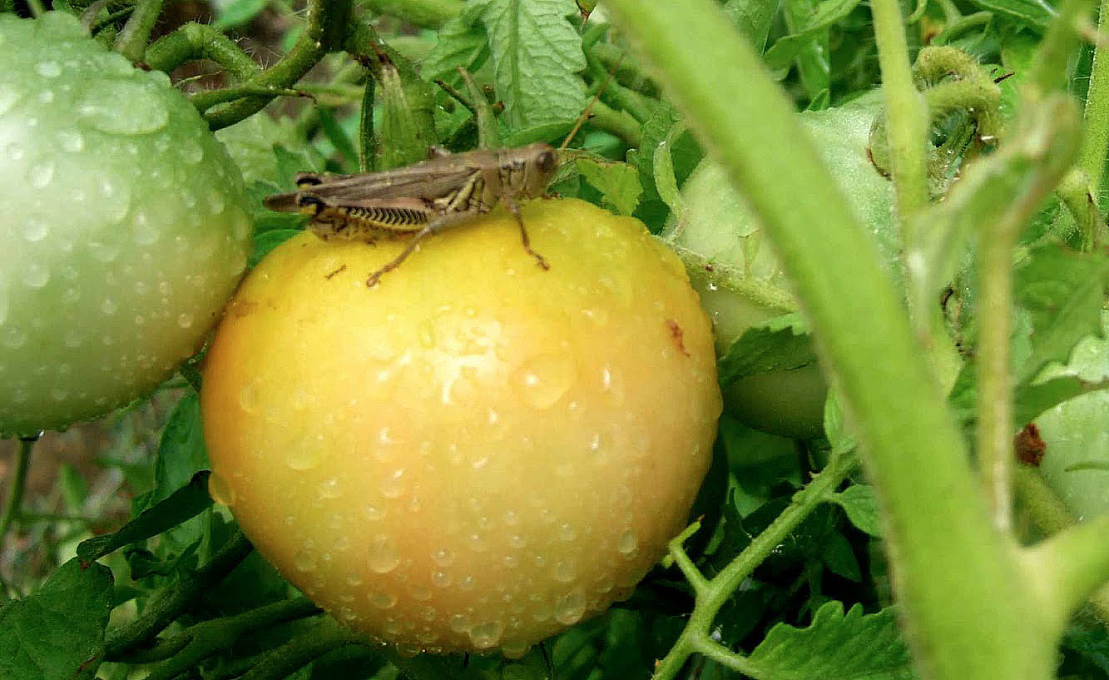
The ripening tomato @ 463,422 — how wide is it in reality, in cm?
7.2 centimetres.
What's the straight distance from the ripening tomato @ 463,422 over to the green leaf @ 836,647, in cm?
6.2 centimetres.
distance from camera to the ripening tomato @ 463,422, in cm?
24.2 centimetres.
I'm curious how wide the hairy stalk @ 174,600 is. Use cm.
0.5 centimetres.
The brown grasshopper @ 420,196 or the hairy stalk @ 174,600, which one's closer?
The brown grasshopper.
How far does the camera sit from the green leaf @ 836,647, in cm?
25.1 centimetres.
